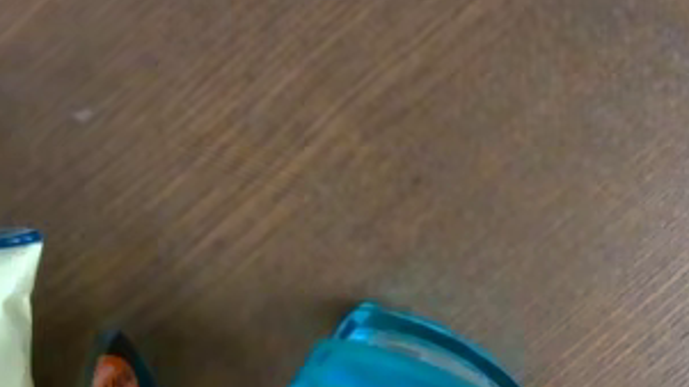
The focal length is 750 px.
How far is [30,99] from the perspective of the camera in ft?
0.876

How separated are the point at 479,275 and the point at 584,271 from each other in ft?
0.116

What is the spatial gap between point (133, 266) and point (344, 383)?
153mm

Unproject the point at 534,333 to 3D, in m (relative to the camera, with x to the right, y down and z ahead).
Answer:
(0.064, 0.047, 0.240)

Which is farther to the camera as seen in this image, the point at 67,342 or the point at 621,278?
the point at 67,342

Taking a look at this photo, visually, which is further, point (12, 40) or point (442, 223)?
point (12, 40)

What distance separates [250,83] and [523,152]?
0.307 feet

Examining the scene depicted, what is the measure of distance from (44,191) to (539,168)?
0.165m

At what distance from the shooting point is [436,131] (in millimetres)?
249

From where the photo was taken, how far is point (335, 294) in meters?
0.249

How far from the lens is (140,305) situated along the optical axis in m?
0.257

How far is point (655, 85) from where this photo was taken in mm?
241

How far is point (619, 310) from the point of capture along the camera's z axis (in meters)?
0.237

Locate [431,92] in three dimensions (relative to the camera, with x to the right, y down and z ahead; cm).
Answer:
(3.0, -3.3, 25.0)

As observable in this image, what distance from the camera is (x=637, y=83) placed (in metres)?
0.242

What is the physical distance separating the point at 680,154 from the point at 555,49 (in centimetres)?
5.5

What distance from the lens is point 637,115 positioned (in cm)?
24.1

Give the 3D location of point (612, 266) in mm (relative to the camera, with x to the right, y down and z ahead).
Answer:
(90, 24, 239)

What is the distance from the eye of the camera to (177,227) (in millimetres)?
258

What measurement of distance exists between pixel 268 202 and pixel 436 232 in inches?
2.23

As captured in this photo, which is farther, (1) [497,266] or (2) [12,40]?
(2) [12,40]
